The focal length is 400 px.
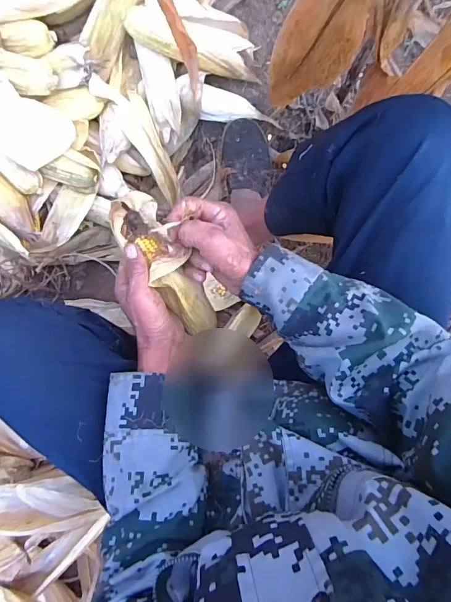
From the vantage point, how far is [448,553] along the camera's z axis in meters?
0.211

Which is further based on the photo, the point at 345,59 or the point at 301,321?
the point at 345,59

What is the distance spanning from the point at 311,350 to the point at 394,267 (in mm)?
128

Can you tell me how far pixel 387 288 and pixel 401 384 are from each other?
0.108m

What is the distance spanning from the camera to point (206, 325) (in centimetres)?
53.6

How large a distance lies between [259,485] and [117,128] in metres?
0.722

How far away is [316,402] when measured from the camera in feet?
1.421

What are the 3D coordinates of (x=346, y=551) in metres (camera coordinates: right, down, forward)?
(0.068, 0.142, 0.224)

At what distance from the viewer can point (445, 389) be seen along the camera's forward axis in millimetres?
325

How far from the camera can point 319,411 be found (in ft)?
1.375

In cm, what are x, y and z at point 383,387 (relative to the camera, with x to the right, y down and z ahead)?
(15.2, 8.3, 38.0)

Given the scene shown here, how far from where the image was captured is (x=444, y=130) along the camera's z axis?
1.252 ft

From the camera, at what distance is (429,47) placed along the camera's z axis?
50.0 cm

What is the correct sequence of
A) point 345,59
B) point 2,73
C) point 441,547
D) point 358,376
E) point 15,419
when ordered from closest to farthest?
point 441,547 < point 358,376 < point 15,419 < point 345,59 < point 2,73

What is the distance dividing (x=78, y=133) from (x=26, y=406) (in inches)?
23.39

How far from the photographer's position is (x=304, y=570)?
225 millimetres

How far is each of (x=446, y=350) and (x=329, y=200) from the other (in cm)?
22.6

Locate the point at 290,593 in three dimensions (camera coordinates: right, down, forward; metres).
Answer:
(0.035, 0.160, 0.217)

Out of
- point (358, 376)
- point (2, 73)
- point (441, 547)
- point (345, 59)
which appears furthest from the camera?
point (2, 73)

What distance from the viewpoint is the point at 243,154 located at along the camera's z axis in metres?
0.802

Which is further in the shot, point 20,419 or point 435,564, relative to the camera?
point 20,419

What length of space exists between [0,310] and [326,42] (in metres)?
0.521

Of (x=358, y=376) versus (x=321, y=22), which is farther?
(x=321, y=22)
